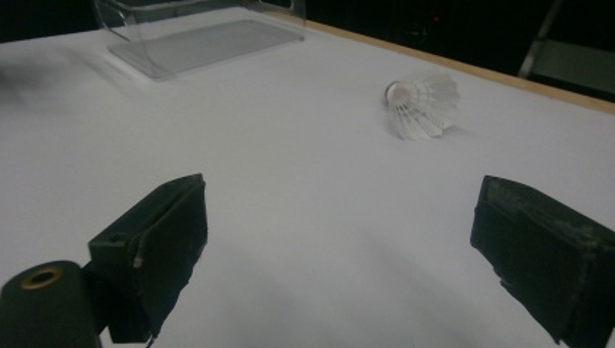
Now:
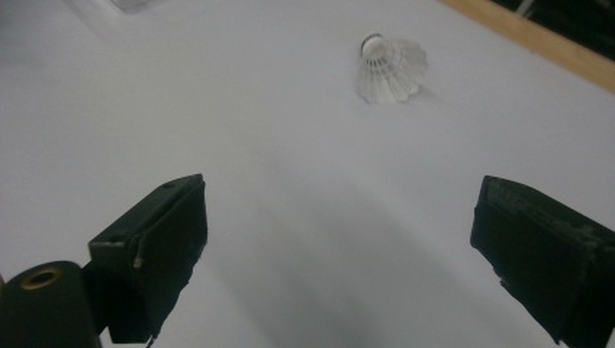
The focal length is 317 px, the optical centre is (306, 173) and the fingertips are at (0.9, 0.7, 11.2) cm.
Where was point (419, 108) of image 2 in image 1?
[455, 142]
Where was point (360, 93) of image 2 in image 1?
[391, 131]
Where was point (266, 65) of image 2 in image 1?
[292, 113]
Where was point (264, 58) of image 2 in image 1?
[290, 108]
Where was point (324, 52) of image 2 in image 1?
[348, 102]
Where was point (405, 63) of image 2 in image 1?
[433, 101]
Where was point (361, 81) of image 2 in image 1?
[391, 122]
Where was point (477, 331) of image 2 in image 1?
out of view
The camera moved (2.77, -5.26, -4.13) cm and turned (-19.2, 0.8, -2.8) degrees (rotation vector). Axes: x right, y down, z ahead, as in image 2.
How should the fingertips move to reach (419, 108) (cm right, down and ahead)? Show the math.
In image 1: (455, 142)
Lens distortion: small
Without the rotation = (455, 142) rotated by (19.2, -0.8, 2.8) degrees = (467, 36)
Shift in y = 36 − 108 = -72 px
Pixels from centre = 36 − 173 = -137 px
Depth = (focal length × move down − pixels from centre × move ahead) / shift = (317 × (-5.26) − (-137) × (-4.13)) / (-72) = (-1667.42 − 565.81) / (-72) = -2233.23 / (-72) = 31.0 cm
Right of the camera ≈ 11.2 cm
Down from the camera ≈ -6.5 cm
From the fingertips = (right, down, depth) − fingertips = (11.2, -6.5, 31.0) − (0.9, 0.7, 11.2) = (10.3, -7.2, 19.8) cm
Would closing now pinch that exact spot? no
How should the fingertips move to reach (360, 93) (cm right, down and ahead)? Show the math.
In image 1: (391, 131)
Lens distortion: small
Without the rotation = (391, 131) rotated by (19.2, -0.8, 2.8) degrees = (400, 19)
Shift in y = 19 − 93 = -74 px
Pixels from centre = 19 − 173 = -154 px
Depth = (focal length × move down − pixels from centre × move ahead) / shift = (317 × (-5.26) − (-154) × (-4.13)) / (-74) = (-1667.42 − 636.02) / (-74) = -2303.44 / (-74) = 31.1 cm
Right of the camera = (x − centre x) × depth / focal length = (360 − 306) × 31.1 / 317 = 5.3 cm
Down from the camera = (y − centre y) × depth / focal length = (93 − 173) × 31.1 / 317 = -7.8 cm
From the fingertips = (right, down, depth) − fingertips = (5.3, -7.8, 31.1) − (0.9, 0.7, 11.2) = (4.4, -8.5, 19.9) cm
Would closing now pinch that exact spot? no
